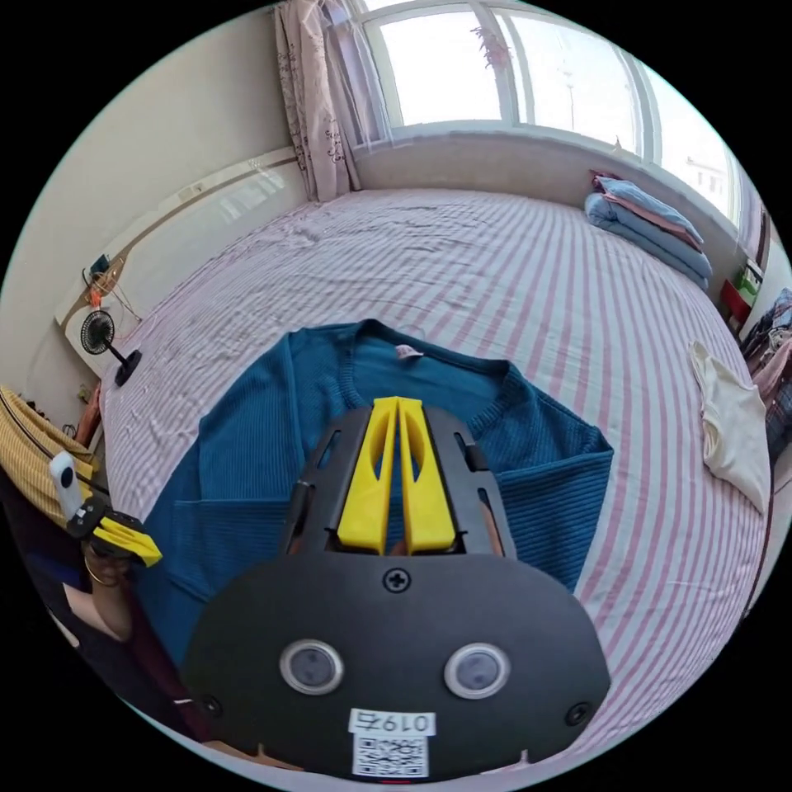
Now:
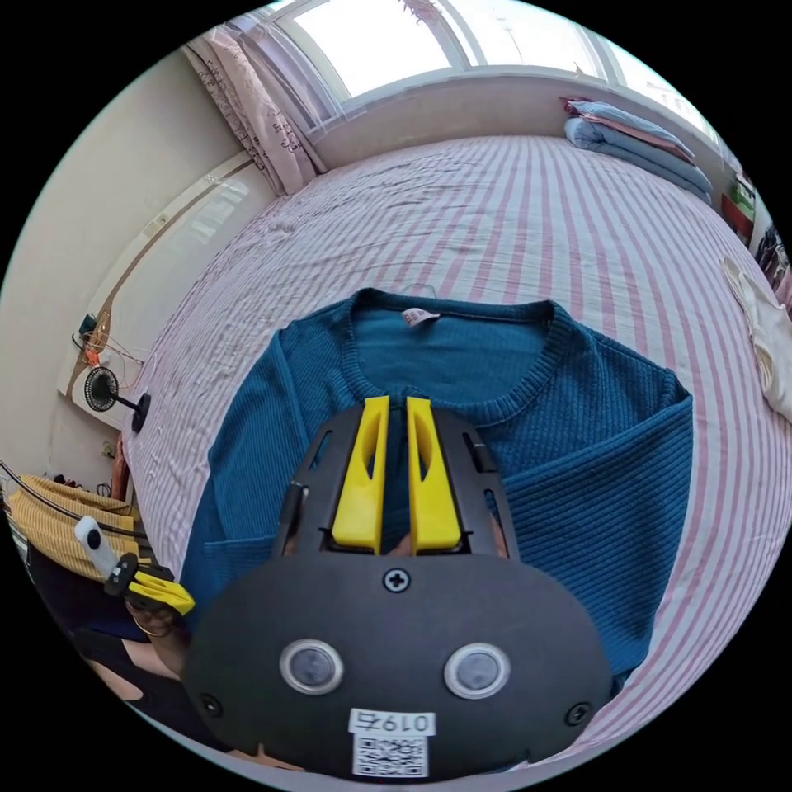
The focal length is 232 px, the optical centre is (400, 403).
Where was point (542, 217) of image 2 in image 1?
[529, 289]
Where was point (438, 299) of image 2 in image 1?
[425, 341]
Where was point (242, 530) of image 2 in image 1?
[220, 493]
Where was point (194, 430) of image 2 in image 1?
[185, 398]
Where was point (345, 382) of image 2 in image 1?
[339, 389]
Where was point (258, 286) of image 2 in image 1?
[274, 285]
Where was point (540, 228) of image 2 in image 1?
[523, 299]
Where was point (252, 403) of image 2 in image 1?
[253, 388]
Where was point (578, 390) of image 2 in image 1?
[515, 430]
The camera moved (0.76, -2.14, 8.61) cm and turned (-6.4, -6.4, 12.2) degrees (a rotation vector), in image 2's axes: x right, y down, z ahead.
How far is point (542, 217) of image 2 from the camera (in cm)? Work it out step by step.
Match in image 1: (529, 289)
Lens distortion: too large to triangulate
Depth by eye ≈ 34.6 cm
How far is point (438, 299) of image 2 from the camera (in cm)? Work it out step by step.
Match in image 1: (425, 341)
Lens distortion: small
Corrected for the turn = (425, 341) rotated by (6.4, 6.4, -12.2) degrees = (436, 304)
Shift in y = 304 - 299 = 5 px, too small to triangulate
Depth by eye ≈ 32.8 cm
